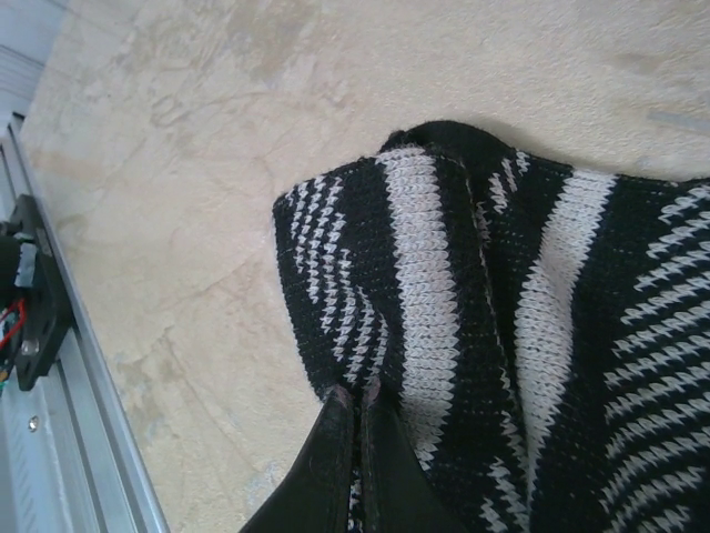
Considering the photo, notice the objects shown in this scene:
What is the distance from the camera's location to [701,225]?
0.08 metres

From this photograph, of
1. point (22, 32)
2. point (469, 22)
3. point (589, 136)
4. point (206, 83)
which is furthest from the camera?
point (22, 32)

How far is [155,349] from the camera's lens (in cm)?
21.4

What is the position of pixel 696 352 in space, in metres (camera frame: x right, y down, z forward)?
(0.062, 0.016, 0.078)

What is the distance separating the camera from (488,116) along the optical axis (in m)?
0.12

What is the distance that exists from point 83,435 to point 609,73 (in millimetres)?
295

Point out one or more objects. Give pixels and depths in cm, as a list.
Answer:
- sock (533, 300): 8.5 cm

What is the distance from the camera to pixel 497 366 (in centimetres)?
8.1

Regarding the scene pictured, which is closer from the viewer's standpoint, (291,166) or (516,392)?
(516,392)

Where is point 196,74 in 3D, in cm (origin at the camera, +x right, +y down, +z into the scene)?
(-8.7, -10.5, 24.3)

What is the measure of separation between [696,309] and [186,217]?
0.20 m

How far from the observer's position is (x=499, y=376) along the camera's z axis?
0.08 metres

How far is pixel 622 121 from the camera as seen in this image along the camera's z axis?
0.10 meters

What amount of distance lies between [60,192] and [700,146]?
416 millimetres

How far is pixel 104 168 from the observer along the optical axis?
0.30 m

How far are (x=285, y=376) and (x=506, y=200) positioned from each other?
0.10m

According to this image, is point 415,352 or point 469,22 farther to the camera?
point 469,22

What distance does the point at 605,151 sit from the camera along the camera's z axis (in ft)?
0.33
